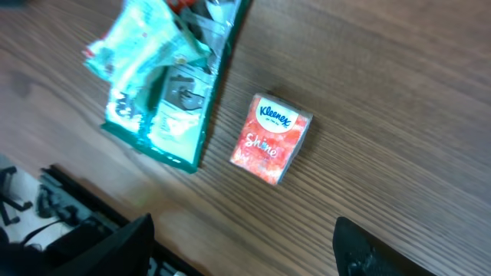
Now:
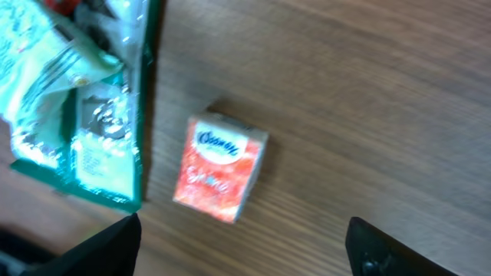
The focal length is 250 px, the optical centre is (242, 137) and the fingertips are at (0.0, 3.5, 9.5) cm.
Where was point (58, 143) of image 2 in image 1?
[144, 110]
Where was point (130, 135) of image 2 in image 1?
[201, 108]
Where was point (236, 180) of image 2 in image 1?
[284, 147]
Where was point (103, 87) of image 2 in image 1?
[189, 68]
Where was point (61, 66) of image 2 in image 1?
[171, 48]
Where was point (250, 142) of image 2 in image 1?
[300, 117]
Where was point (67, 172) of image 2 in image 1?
[143, 135]
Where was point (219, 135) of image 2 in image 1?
[277, 109]
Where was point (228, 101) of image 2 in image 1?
[284, 87]
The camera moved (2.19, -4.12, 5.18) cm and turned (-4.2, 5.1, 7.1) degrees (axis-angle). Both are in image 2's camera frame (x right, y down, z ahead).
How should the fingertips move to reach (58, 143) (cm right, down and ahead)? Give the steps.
Same point in image 1: (144, 110)
Lens distortion: small
Corrected for the turn = (144, 110) rotated by (4.2, -5.1, -7.1) degrees = (112, 104)
Shift in x = 112 - 58 = 54 px
Pixels from centre = 112 - 242 = -130 px
Depth = (focal length * move right - pixels from centre * move ahead) / shift = (250 * 2.19 - (-130) * 5.18) / 54 = (547.5 - (-673.4)) / 54 = 1220.9 / 54 = 22.6 cm
Right of the camera ~ -16.9 cm
Down from the camera ~ 0.6 cm
From the fingertips = (right, down, depth) - fingertips = (-16.9, 0.6, 22.6) - (0.0, 3.5, 9.5) = (-16.9, -2.9, 13.1) cm
Would the fingertips close on that exact spot? no
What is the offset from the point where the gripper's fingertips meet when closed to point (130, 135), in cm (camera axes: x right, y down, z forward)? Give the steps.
Same point in image 1: (201, 108)
Lens distortion: small
Corrected for the turn = (201, 108) rotated by (4.2, -5.1, -7.1) degrees = (173, 95)
Shift in x = 173 - 130 = 43 px
Pixels from centre = 173 - 242 = -69 px
Depth = (focal length * move right - pixels from centre * move ahead) / shift = (250 * 2.19 - (-69) * 5.18) / 43 = (547.5 - (-357.42)) / 43 = 904.92 / 43 = 21.0 cm
Right of the camera ~ -9.6 cm
Down from the camera ~ -0.2 cm
From the fingertips = (right, down, depth) - fingertips = (-9.6, -0.2, 21.0) - (0.0, 3.5, 9.5) = (-9.6, -3.7, 11.5) cm
Would the fingertips close on that exact spot? no
